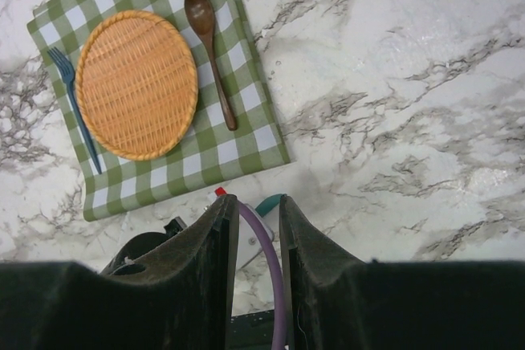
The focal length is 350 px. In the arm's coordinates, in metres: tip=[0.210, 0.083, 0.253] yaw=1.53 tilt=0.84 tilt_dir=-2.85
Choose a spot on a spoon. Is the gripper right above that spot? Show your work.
Spoon: pixel (198, 6)
Where the gripper would land: (343, 156)
Offset right in the image ~ -0.157 m
Offset up in the image ~ 0.167 m
Image right, in the arm's axes = (cos(yaw), sin(yaw)) = (cos(1.53), sin(1.53)) = (0.041, 0.999)
Image up, in the arm's axes = (-sin(yaw), cos(yaw)) = (-0.999, 0.041)
Move = offset right * image right + offset up * image up = -0.157 * (0.041, 0.999) + 0.167 * (-0.999, 0.041) = (-0.173, -0.150) m
Target = tip + move = (0.210, 0.083) + (-0.173, -0.150) = (0.037, -0.067) m
Length of the move = sqrt((-0.173)**2 + (-0.150)**2) = 0.229 m
Lined up (within 0.02 m)? 0.229 >= 0.02, so no
